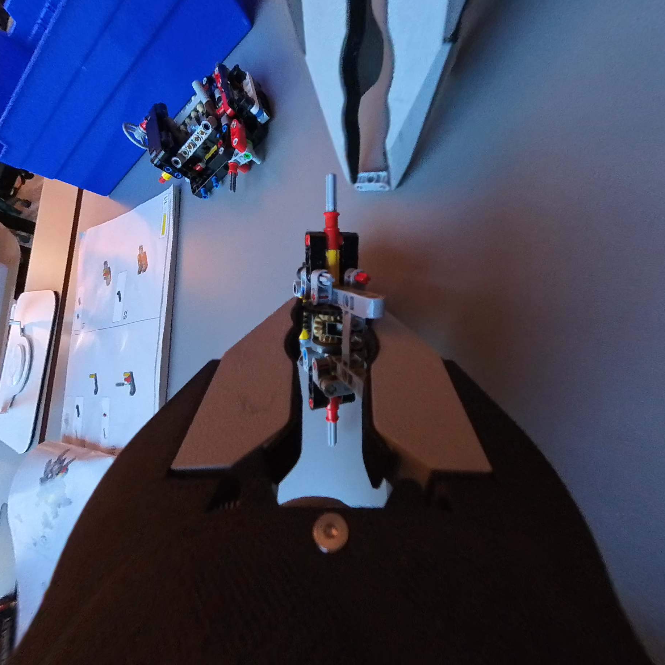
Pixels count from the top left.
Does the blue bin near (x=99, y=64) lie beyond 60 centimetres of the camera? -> No
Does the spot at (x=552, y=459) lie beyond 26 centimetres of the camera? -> No
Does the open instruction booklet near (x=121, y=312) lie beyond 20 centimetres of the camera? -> Yes
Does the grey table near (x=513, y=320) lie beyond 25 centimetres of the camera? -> No
